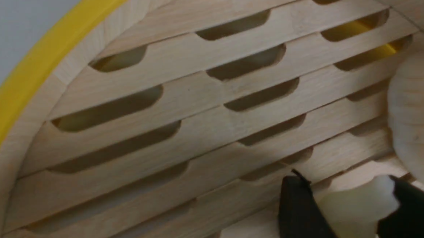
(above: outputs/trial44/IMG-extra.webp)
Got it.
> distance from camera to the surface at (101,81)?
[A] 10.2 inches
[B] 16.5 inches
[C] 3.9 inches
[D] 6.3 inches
C
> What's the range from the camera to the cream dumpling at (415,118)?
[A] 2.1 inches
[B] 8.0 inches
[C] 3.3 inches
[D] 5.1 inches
D
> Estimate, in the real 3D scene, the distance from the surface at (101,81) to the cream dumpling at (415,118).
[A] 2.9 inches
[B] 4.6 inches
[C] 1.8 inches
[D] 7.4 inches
B
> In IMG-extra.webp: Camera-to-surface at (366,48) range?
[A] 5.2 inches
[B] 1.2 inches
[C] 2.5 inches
A
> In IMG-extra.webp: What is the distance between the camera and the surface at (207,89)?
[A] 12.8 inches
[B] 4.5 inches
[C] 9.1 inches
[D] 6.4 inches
B
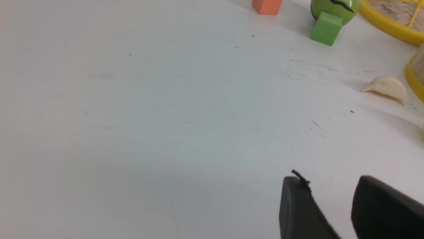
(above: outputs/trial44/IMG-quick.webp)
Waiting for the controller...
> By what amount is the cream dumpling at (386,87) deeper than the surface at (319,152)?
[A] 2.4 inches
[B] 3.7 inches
B
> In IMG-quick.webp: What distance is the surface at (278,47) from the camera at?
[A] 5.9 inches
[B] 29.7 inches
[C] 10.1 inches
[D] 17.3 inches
D
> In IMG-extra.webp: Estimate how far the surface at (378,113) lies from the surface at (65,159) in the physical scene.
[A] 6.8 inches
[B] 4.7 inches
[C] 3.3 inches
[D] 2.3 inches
B
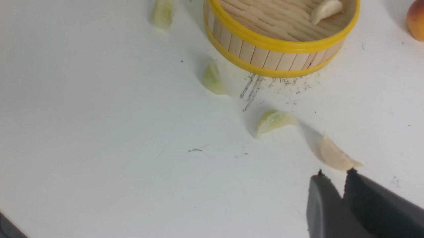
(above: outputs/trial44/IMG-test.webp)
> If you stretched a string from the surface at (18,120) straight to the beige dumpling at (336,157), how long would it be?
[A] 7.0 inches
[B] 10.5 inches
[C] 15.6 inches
C
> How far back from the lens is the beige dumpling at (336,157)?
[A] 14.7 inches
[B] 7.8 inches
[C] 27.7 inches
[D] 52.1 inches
A
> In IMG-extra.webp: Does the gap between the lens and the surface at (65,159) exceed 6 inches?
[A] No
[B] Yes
A
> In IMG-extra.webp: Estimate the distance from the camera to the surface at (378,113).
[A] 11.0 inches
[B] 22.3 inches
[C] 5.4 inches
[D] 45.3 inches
C
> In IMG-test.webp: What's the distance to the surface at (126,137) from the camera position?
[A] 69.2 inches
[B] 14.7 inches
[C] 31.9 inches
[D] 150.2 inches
B
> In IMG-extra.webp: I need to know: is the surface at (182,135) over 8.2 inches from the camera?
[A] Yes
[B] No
B
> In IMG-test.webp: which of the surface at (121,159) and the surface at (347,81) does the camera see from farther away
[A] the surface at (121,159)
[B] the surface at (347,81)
B
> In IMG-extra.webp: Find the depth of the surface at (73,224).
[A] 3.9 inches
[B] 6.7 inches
A
